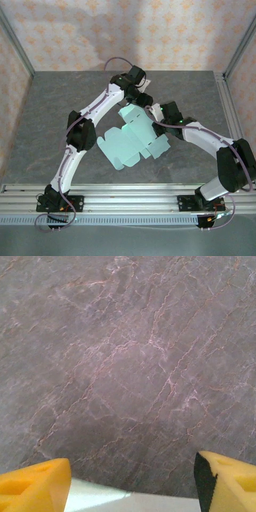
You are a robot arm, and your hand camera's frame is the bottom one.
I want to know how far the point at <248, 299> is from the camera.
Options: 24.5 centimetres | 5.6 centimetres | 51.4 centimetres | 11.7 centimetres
24.5 centimetres

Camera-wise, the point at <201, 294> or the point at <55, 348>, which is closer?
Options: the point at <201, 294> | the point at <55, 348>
the point at <55, 348>

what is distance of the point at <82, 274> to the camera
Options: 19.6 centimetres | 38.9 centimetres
19.6 centimetres

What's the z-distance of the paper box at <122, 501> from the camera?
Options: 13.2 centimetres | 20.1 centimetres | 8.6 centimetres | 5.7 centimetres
20.1 centimetres

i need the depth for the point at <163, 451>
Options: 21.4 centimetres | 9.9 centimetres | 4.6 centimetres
21.4 centimetres

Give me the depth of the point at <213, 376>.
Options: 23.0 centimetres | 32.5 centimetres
23.0 centimetres

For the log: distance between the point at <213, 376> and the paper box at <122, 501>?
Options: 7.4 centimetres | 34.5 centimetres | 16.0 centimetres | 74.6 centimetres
16.0 centimetres

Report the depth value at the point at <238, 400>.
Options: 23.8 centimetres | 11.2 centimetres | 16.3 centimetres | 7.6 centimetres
23.8 centimetres

